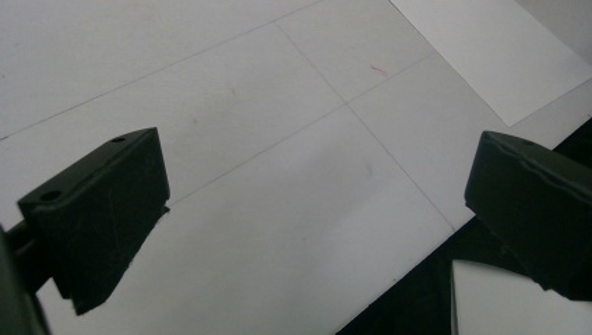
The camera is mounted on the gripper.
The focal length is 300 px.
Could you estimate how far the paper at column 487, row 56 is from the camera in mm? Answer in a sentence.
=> From the lens, the paper at column 487, row 56 is about 240 millimetres away.
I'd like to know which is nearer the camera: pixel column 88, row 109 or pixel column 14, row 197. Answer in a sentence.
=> In this photo, of pixel column 88, row 109 and pixel column 14, row 197, the one closer to the camera is pixel column 14, row 197.
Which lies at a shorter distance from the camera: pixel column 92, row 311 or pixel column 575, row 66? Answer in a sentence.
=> Of pixel column 92, row 311 and pixel column 575, row 66, the one in front from the camera's view is pixel column 92, row 311.
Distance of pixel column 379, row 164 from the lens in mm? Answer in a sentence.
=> The camera is separated from pixel column 379, row 164 by 194 millimetres.
